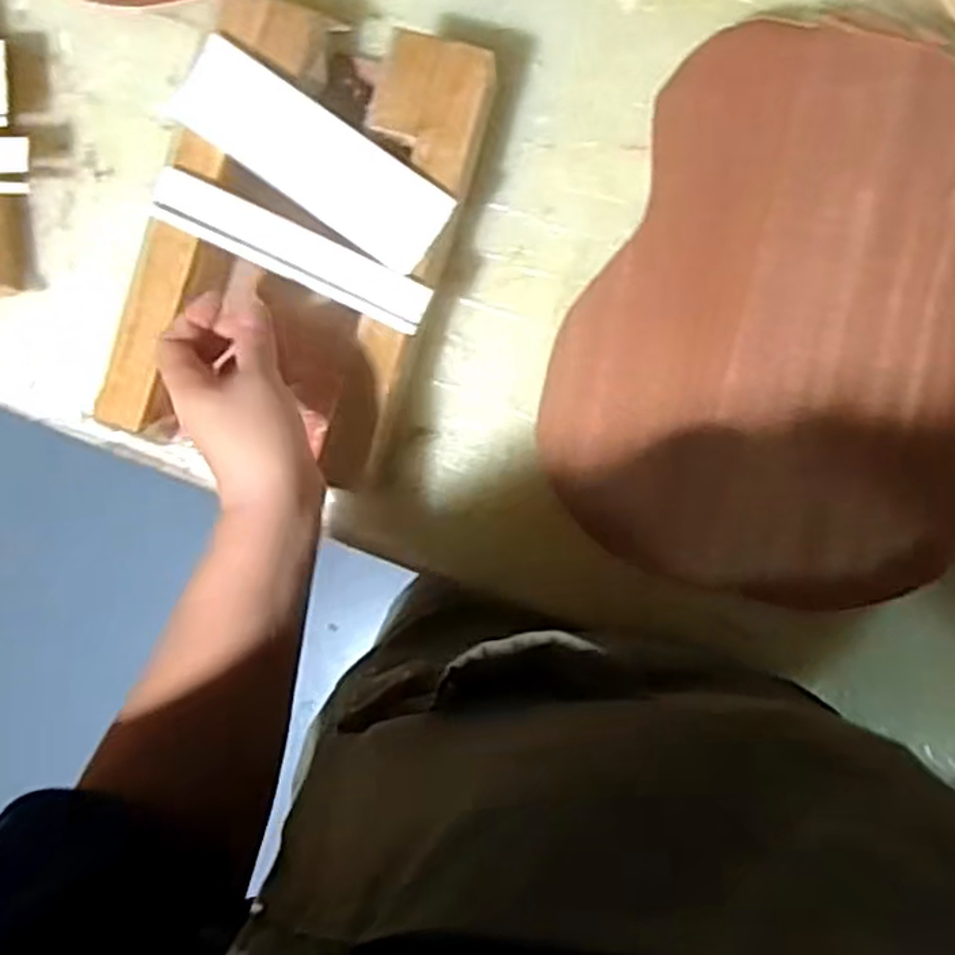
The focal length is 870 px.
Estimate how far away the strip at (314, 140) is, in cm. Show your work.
Endpoints: (190, 71), (433, 243)
Real size ≈ 17.4 cm
Size in the image = √((433 − 190)² + (243 − 71)²) = 298 px
Depth = focal length × real size / size in the image = 870 × 17.4 / 298 = 50.8 cm
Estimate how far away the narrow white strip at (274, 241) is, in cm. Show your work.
Endpoints: (154, 188), (425, 315)
Real size ≈ 17.5 cm
Size in the image = √((425 − 154)² + (315 − 188)²) = 299 px
Depth = focal length × real size / size in the image = 870 × 17.5 / 299 = 50.9 cm
